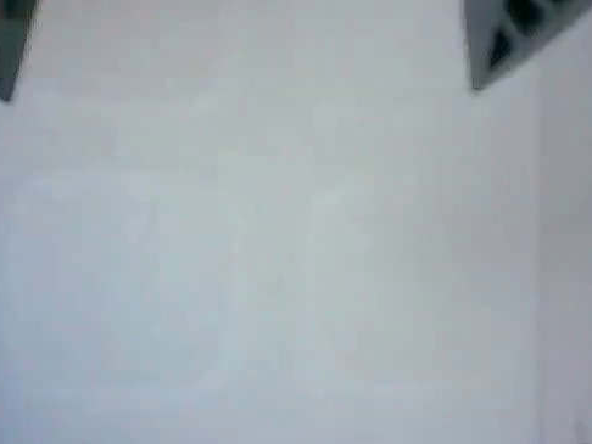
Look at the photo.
Work out how far pixel 546,391 is from the camera's viewpoint. 9.1in
Depth reading at pixel 579,352? 9.1in
For this image, determine the depth of pixel 361,69. 9.0in
How far from pixel 239,133 is pixel 251,73? 1.0in
Pixel 543,422 — depth? 9.2in
Give the depth of pixel 239,133 relative to the camera. 9.1in
Between pixel 579,352 and pixel 543,422, how far is it? 1.3in
